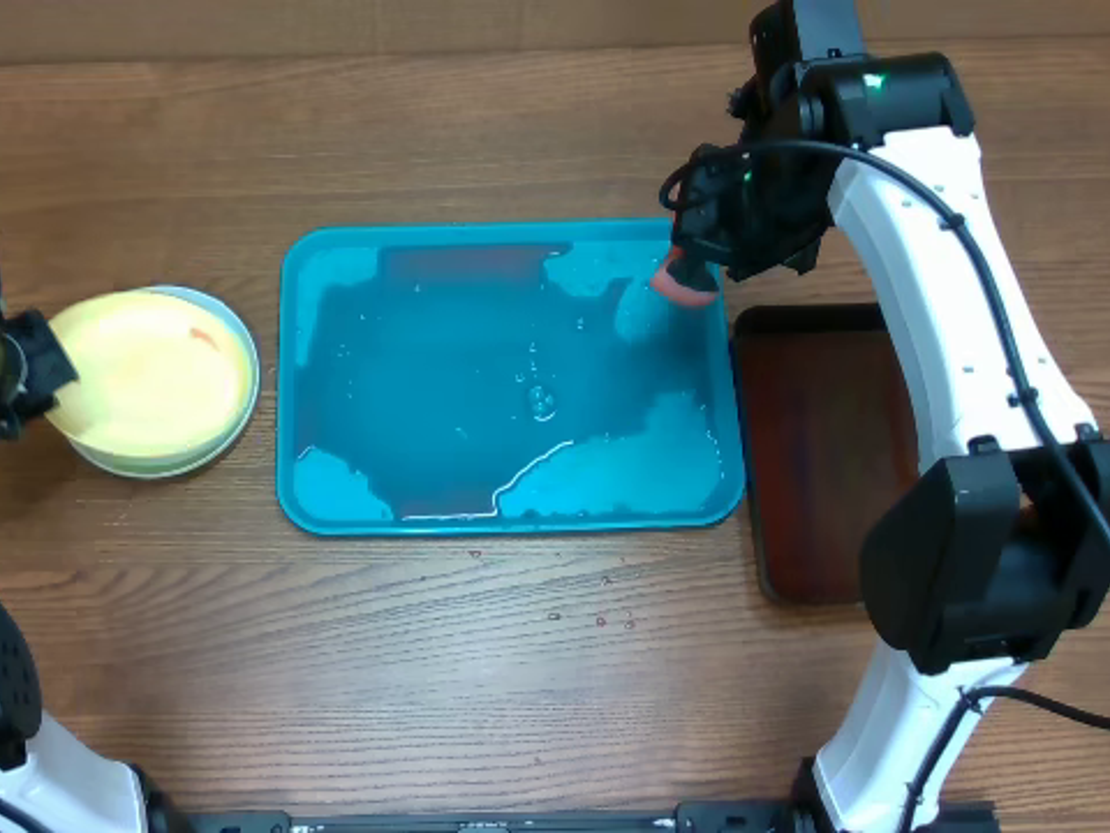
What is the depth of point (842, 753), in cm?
65.6
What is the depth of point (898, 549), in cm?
50.7
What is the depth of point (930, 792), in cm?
62.9
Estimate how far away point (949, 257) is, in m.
0.503
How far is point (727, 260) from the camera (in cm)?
74.1
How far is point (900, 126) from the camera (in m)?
0.538
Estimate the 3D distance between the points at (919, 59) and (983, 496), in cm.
25.2
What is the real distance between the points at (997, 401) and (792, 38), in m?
0.274
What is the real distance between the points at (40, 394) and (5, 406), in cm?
2.7
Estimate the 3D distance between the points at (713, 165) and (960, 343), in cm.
28.4
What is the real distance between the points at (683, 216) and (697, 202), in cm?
1.5
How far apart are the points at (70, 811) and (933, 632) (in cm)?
46.2
